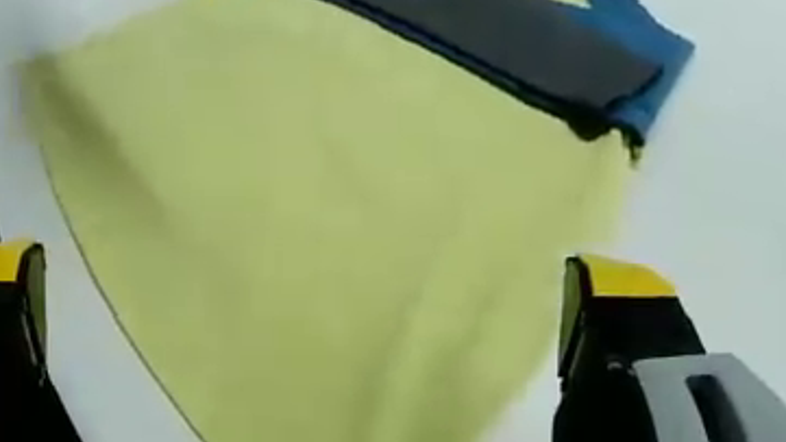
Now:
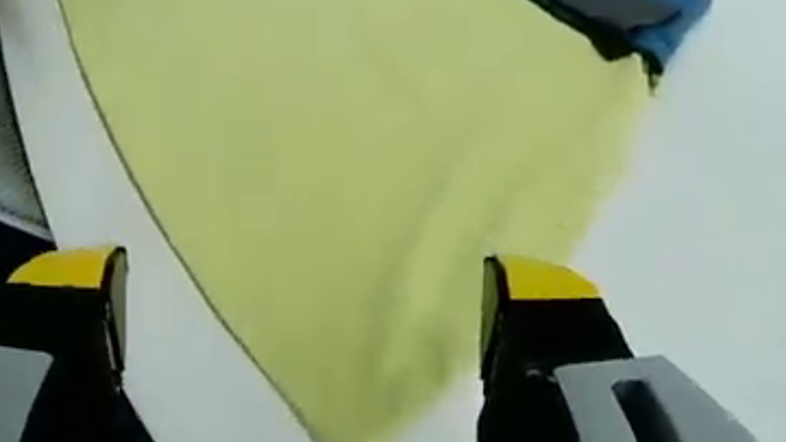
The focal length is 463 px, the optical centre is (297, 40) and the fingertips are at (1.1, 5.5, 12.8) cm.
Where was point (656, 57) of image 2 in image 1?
[636, 130]
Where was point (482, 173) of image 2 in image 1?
[457, 284]
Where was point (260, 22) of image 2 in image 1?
[226, 149]
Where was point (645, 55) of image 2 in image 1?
[624, 129]
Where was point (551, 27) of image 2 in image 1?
[523, 114]
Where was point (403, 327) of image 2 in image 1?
out of view
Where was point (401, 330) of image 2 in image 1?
out of view
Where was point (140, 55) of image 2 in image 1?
[113, 193]
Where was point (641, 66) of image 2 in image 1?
[621, 141]
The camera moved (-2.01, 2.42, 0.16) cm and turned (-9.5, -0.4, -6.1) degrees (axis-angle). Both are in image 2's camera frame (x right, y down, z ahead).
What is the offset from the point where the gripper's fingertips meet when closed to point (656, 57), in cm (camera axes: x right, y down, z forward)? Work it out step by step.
Match in image 1: (636, 130)
Lens distortion: too large to triangulate
Depth by eye: about 20.5 cm
Right of the camera: about 20.4 cm
Down from the camera: about 1.0 cm
From the fingertips = (right, down, depth) - fingertips = (20.4, 1.0, 20.5) - (1.1, 5.5, 12.8) = (19.3, -4.5, 7.7) cm
Is that point where the fingertips would close? no
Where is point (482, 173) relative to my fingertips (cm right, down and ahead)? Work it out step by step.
Match in image 1: (457, 284)
Lens distortion: significant, but it mostly cancels in the depth
Without the rotation = (457, 284) rotated by (9.5, 0.4, 6.1) degrees = (428, 208)
Shift in x = 428 - 482 = -54 px
Pixels from centre = 428 - 297 = 131 px
Depth = (focal length * move right - pixels from centre * move ahead) / shift = (463 * (-2.01) - 131 * 0.16) / (-54) = (-930.63 - 20.96) / (-54) = -951.59 / (-54) = 17.6 cm
Right of the camera: about 7.7 cm
Down from the camera: about 5.5 cm
From the fingertips = (right, down, depth) - fingertips = (7.7, 5.5, 17.6) - (1.1, 5.5, 12.8) = (6.6, 0.0, 4.8) cm
Is that point where the fingertips would close? no
